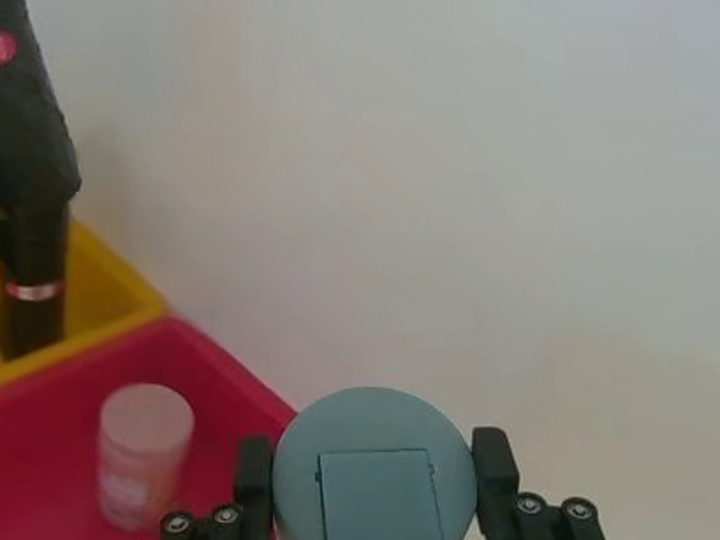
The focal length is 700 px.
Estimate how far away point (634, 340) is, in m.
0.282
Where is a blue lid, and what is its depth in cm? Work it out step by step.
Pixel: (375, 489)
Opposite edges: (273, 493), (476, 493)
Size in the image = 476 - 273 = 203 px
True size: about 4.7 cm
Depth = focal length * true size / size in the image = 700 * 4.7 / 203 = 16.2 cm
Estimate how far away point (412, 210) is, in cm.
33.6
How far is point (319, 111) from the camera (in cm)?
35.1
